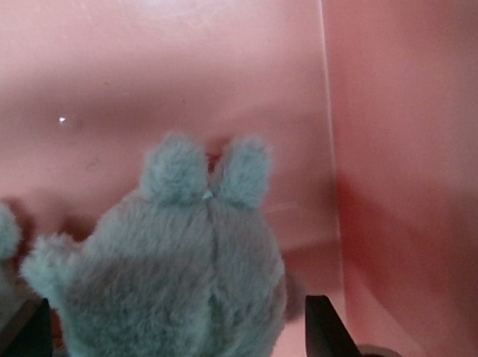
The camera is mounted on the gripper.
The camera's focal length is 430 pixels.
**Question:** What's the z-distance of the grey plush toy @ x=171, y=279 from the camera, in cm? Round it.
**Answer:** 14

**Question:** Vertical offset of the grey plush toy @ x=171, y=279 w.r.t. gripper axis, gripper frame. (in cm) Round it. Positive means up.
**Answer:** 2

